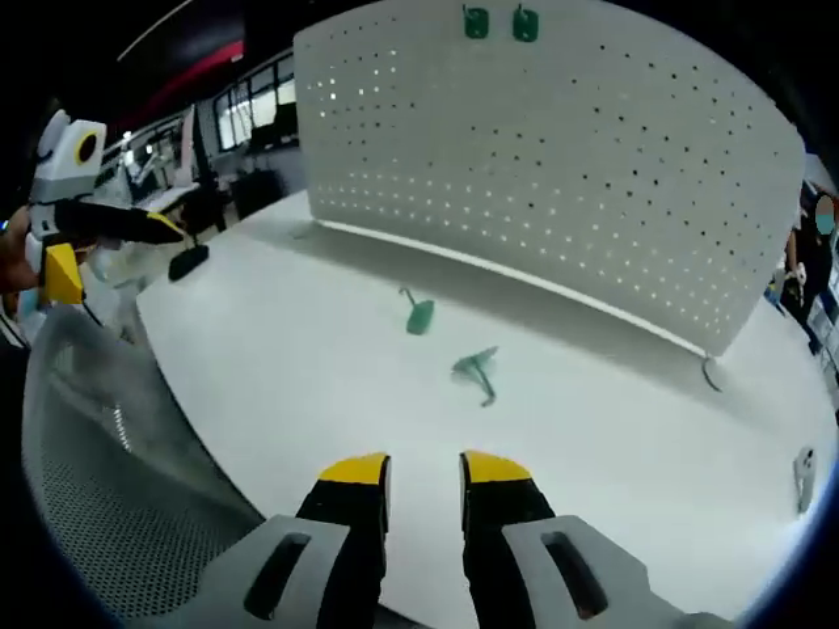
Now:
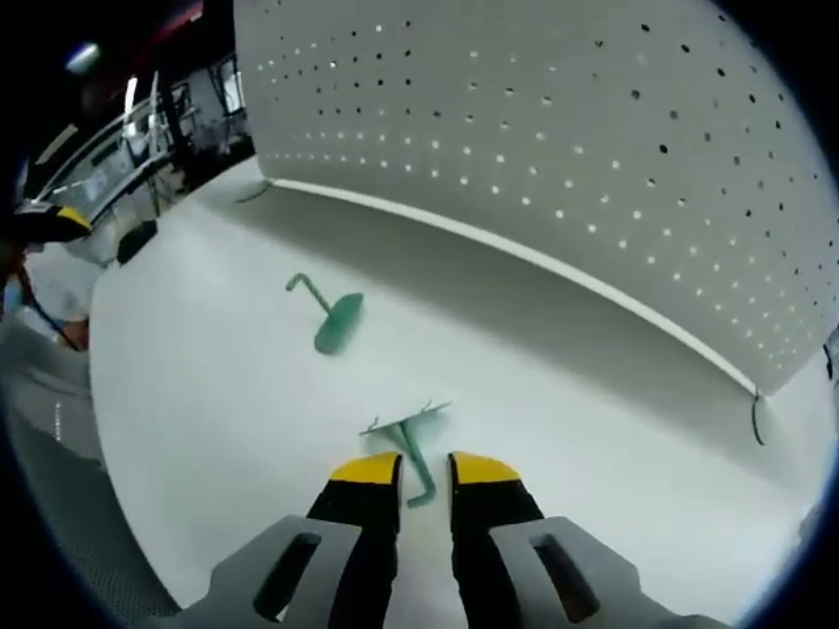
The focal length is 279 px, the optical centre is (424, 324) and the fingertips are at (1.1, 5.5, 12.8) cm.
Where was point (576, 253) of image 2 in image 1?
[564, 277]
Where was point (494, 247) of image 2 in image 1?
[507, 274]
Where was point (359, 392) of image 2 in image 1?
[443, 352]
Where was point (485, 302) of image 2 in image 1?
[507, 306]
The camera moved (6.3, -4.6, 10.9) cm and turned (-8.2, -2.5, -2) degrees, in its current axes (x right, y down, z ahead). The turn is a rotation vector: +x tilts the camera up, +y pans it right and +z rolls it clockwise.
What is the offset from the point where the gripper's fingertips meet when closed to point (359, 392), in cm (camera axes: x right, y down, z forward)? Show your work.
Match in image 1: (443, 352)
Lens distortion: small
With the camera's turn undone = (443, 352) rotated by (8.2, 2.5, 2) degrees = (455, 313)
Disparity in x = 455 − 359 = 96 px
Pixels from centre = 455 − 424 = 31 px
Depth = (focal length × move right − pixels from centre × move ahead) ÷ disparity = (279 × 6.3 − 31 × 10.9) ÷ 96 = (1757.7 − 337.9) ÷ 96 = 1419.8 ÷ 96 = 14.8 cm
Right of the camera ≈ -3.6 cm
Down from the camera ≈ 3.8 cm
Offset = (right, down, depth) − fingertips = (-3.6, 3.8, 14.8) − (1.1, 5.5, 12.8) = (-4.7, -1.7, 2.0) cm
Between the fingers? no
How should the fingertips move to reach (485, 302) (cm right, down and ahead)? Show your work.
Match in image 1: (507, 306)
Lens distortion: too large to triangulate
Depth ≈ 18.3 cm
Right of the camera = (x − centre x) × depth ÷ focal length = (485 − 424) × 18.3 ÷ 279 = 4.0 cm
Down from the camera = (y − centre y) × depth ÷ focal length = (302 − 324) × 18.3 ÷ 279 = -1.4 cm
Offset = (right, down, depth) − fingertips = (4.0, -1.4, 18.3) − (1.1, 5.5, 12.8) = (2.9, -6.9, 5.5) cm
Between the fingers? no
